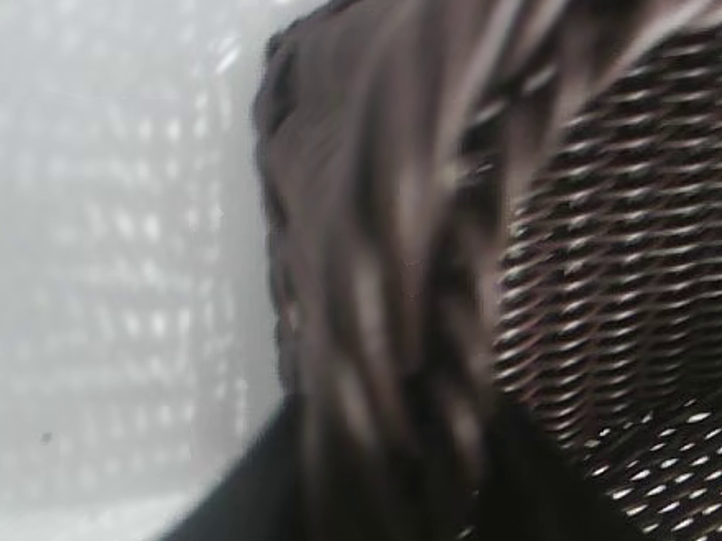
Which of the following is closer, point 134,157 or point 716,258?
point 134,157

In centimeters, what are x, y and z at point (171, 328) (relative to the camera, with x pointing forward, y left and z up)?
(17.0, 3.7, -1.1)

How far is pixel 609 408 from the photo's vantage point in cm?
23.3

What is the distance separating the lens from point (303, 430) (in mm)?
95

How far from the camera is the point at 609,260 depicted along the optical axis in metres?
0.21

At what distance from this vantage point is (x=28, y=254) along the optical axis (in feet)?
0.50

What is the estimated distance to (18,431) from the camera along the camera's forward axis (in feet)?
0.54

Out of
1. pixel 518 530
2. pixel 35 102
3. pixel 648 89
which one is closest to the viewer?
pixel 518 530

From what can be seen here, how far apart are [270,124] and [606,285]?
0.10 meters

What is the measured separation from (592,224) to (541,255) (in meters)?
0.02

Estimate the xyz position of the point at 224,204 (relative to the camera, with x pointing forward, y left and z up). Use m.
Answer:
(0.165, 0.026, 0.013)

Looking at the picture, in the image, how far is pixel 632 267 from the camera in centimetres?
21.8

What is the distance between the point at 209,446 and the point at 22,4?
9.5 centimetres

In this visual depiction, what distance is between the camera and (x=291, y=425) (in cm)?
9.6

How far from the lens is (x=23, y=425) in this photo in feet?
0.54

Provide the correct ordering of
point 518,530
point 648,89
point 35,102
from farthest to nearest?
point 648,89 > point 35,102 > point 518,530

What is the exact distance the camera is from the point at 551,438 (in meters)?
0.11

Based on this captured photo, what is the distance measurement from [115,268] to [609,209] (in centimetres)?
11.7

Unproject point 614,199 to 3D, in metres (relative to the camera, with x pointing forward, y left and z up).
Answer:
(0.206, -0.062, 0.017)

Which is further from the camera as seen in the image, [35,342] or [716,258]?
[716,258]

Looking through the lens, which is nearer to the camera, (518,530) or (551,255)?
(518,530)

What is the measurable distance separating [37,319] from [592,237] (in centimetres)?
12.7

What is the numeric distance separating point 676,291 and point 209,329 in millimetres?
131
